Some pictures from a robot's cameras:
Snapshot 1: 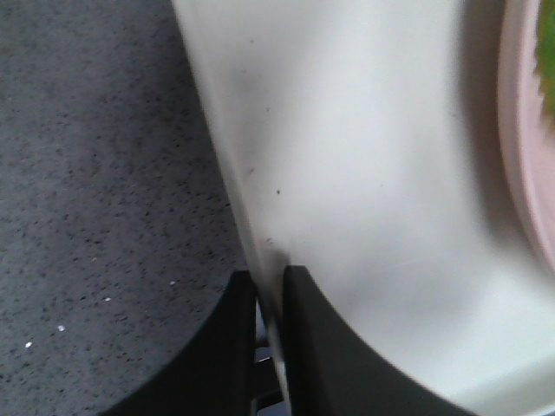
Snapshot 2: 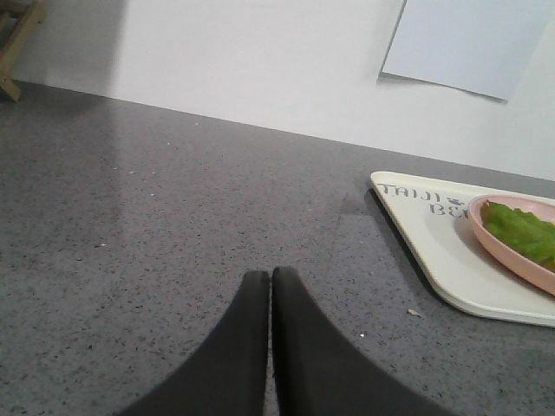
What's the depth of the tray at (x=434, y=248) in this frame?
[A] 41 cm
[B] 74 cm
A
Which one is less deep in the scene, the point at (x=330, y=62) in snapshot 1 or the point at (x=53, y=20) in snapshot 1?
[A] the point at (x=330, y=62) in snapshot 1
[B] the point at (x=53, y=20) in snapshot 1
A
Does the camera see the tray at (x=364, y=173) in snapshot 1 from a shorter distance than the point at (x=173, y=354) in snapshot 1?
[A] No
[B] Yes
B
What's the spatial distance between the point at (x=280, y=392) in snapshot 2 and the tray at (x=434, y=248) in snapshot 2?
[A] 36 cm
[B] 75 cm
A
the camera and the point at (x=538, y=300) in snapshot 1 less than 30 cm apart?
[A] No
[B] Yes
B
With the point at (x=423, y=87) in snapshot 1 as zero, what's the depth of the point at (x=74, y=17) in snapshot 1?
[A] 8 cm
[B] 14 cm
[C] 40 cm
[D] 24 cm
B
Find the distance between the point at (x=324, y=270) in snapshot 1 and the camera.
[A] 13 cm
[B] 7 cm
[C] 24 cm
A
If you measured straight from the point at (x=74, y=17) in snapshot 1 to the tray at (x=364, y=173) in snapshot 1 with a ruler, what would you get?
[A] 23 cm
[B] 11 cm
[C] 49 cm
A
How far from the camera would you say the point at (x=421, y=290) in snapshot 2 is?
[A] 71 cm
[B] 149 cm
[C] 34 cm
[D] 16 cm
C
